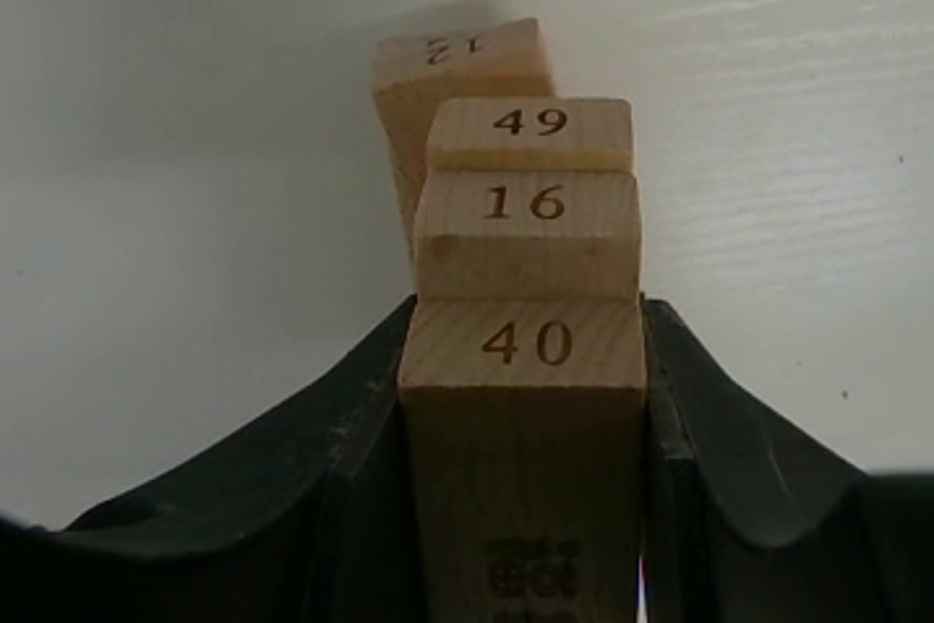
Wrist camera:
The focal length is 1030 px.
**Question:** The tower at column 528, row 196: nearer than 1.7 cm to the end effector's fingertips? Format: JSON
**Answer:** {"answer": false}

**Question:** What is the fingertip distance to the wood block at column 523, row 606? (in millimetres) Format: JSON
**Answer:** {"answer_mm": 42}

